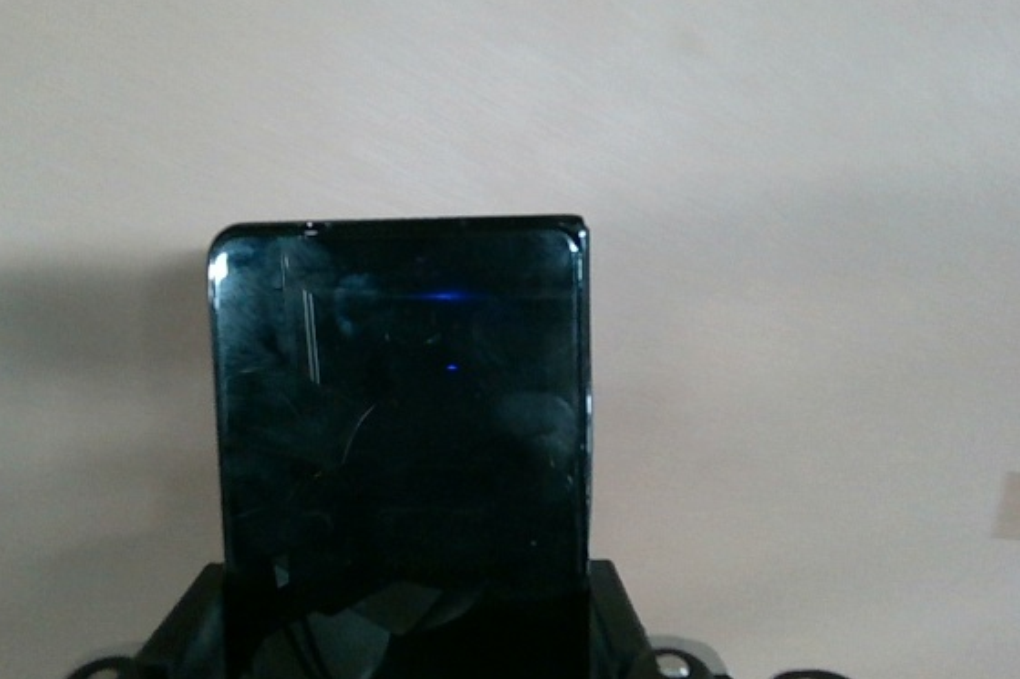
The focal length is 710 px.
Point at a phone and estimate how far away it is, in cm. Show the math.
Pixel: (404, 393)
Endpoints: (223, 489), (587, 480)
Size in pixels = √((587 − 223)² + (489 − 480)²) = 364 px
Physical size ≈ 7.2 cm
Depth = focal length × physical size / size in pixels = 710 × 7.2 / 364 = 14.0 cm
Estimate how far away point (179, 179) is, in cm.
17.1
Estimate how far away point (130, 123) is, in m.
0.17
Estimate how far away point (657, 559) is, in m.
0.21
